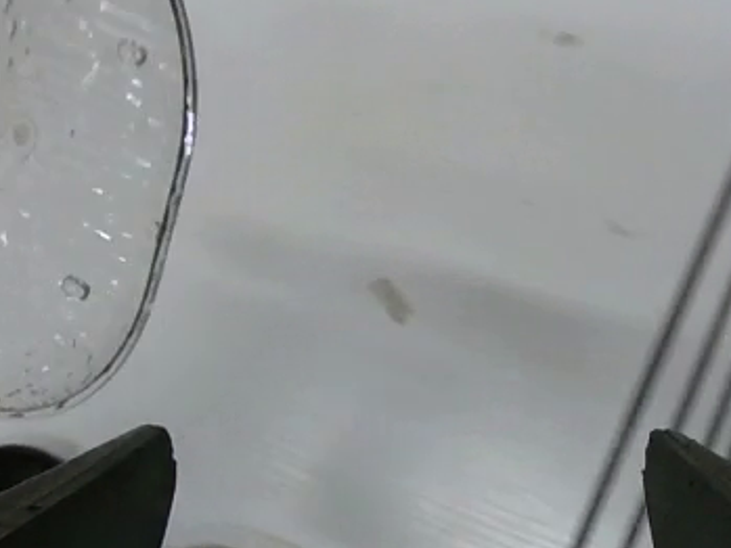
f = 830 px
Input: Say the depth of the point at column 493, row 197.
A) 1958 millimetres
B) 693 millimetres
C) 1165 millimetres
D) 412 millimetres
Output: D)
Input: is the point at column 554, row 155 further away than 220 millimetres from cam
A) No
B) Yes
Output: B)
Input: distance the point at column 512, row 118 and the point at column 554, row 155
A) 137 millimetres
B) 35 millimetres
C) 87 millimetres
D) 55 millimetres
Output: B)
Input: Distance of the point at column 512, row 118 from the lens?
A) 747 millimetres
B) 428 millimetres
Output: B)
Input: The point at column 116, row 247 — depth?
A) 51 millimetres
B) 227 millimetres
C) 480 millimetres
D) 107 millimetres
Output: B)
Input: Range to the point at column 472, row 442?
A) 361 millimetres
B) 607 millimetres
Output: A)
